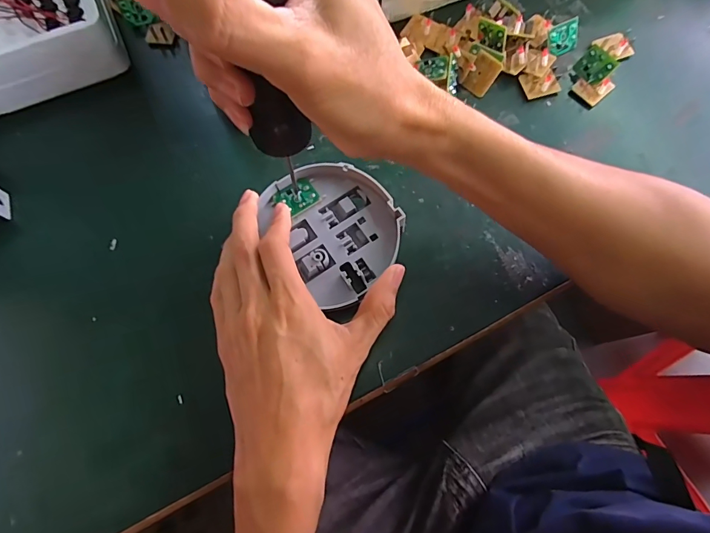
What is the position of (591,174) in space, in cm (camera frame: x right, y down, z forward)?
(12.2, -4.7, 20.5)

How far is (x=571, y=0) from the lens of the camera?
37.0 cm

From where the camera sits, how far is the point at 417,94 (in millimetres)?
179

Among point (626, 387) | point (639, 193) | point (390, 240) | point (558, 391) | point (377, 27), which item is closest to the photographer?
point (377, 27)

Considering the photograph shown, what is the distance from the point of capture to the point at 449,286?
0.291 m

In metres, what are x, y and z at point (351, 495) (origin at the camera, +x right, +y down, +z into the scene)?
(-0.003, 0.249, 0.442)

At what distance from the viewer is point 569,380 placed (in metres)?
0.461

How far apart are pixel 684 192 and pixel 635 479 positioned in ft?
1.047

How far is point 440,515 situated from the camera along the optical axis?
16.14 inches

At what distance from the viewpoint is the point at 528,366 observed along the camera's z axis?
18.96 inches

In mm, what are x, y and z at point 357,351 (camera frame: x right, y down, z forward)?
(2, 53, 254)

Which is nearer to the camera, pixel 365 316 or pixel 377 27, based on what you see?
pixel 377 27

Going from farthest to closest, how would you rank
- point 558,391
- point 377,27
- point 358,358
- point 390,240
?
point 558,391
point 390,240
point 358,358
point 377,27

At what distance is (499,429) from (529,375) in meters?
0.076

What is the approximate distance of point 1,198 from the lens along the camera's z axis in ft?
1.032

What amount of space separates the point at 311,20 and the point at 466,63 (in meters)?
0.228

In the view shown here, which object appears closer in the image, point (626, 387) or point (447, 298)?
point (447, 298)

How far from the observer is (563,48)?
0.347m

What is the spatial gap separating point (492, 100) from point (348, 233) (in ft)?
0.572

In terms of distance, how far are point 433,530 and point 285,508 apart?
259mm

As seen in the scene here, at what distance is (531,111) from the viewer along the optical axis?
1.100 ft
